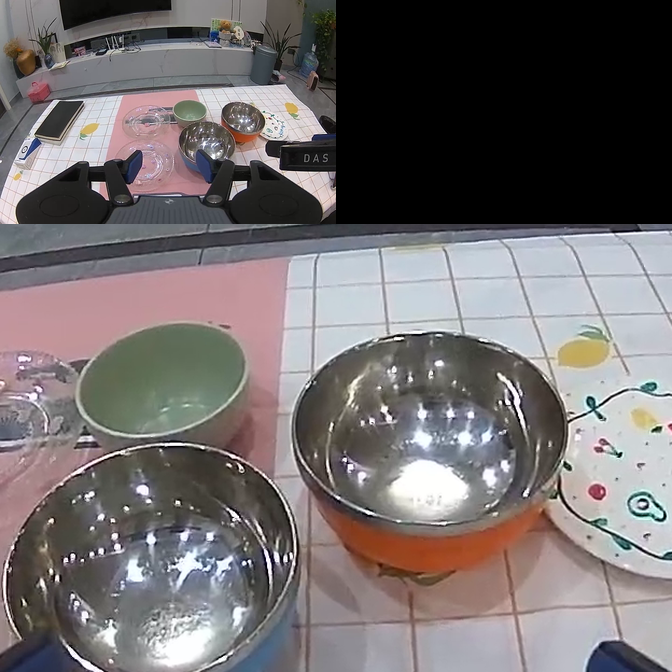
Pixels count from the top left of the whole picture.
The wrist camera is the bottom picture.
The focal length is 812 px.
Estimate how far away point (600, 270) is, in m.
0.57
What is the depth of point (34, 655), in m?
0.12
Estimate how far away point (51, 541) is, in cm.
35.3
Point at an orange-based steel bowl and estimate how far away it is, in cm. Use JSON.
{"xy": [427, 463], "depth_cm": 40.3}
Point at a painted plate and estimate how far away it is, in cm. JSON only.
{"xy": [670, 484], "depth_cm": 41.7}
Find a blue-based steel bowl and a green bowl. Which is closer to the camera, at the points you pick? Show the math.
Blue-based steel bowl: pixel (153, 570), depth ≈ 36.7 cm
Green bowl: pixel (164, 387), depth ≈ 47.8 cm
Compare the depths: 36.7 < 47.8
Closer: blue-based steel bowl
